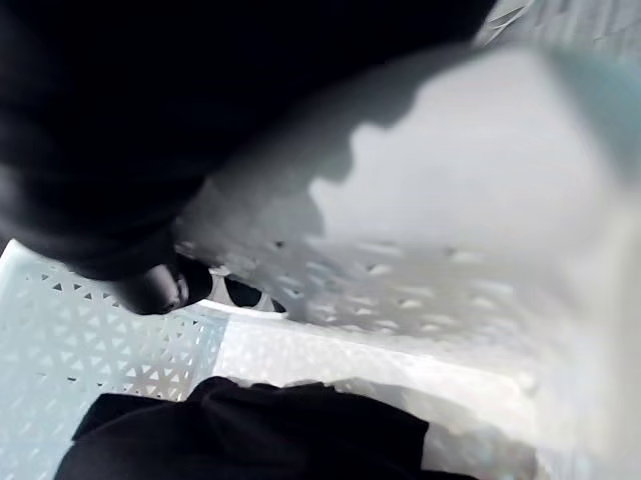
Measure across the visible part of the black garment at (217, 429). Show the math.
True span ≈ 19.4 cm
Endpoints: (78, 429), (427, 429)
Apparent span = 427 - 78 = 349 px
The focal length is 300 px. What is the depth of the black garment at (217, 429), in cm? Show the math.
Distance from the camera = focal length × true span / apparent span = 300 × 19.4 / 349 = 16.7 cm
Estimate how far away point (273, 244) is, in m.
0.103
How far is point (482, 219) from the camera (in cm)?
8.0
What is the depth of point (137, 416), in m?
0.170
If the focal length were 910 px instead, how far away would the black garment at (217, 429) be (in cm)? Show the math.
Distance from the camera = focal length × true span / apparent span = 910 × 19.4 / 349 = 50.6 cm
